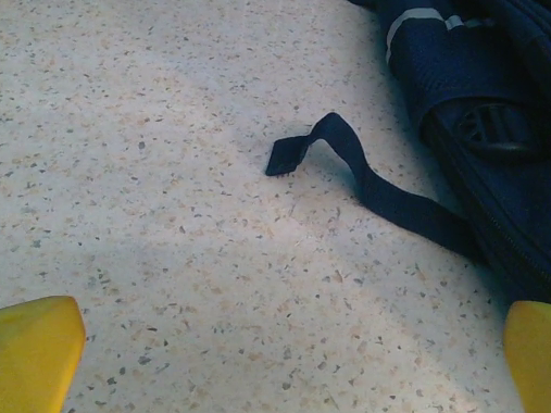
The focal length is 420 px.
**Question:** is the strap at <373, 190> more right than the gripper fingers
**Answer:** yes

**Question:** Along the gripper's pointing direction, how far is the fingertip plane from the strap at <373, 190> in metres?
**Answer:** 0.126 meters

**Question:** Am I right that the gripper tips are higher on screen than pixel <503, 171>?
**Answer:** no

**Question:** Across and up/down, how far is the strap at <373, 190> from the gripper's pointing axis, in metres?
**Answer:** right: 0.042 meters; down: 0.038 meters

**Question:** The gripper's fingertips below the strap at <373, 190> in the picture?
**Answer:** yes

